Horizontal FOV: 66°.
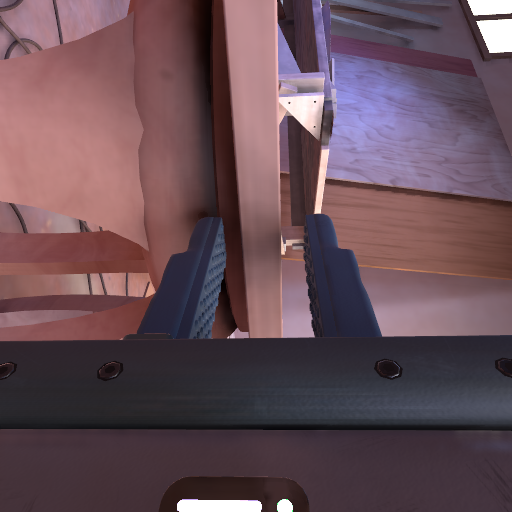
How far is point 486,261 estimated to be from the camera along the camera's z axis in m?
2.34

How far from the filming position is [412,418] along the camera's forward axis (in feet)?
0.20

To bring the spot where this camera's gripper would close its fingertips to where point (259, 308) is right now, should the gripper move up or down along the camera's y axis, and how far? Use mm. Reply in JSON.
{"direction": "down", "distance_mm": 31}

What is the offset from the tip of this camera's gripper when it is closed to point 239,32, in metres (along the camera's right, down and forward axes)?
(-0.008, -0.059, -0.045)

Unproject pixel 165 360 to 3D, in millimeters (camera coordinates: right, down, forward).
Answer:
(-17, 20, 74)

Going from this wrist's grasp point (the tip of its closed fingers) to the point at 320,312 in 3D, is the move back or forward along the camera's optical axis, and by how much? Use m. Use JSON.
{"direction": "back", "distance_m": 0.059}

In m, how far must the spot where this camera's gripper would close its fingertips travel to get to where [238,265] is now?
0.04

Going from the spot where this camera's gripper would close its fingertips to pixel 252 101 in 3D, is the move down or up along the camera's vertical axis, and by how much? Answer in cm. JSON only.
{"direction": "up", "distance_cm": 4.3}

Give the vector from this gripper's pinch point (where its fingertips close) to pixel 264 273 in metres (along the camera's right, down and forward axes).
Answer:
(0.000, 0.015, 0.001)

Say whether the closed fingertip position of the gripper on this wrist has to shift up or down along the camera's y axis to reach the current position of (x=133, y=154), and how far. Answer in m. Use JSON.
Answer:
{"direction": "up", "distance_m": 0.036}

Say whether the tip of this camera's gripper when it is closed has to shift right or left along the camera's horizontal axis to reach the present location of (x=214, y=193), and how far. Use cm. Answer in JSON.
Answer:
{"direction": "left", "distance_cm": 2.3}

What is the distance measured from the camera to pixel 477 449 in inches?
2.16

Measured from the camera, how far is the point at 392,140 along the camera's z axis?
260.6cm

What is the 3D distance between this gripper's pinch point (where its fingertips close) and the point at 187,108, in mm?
64

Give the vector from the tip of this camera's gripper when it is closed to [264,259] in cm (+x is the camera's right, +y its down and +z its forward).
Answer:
(0.0, 0.9, -0.3)

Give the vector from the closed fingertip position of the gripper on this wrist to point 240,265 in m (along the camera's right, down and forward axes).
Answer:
(-0.011, 0.013, 0.031)

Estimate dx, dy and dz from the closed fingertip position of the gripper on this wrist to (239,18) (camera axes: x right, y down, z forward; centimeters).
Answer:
(-0.8, -6.3, -4.7)

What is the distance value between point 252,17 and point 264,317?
0.380ft
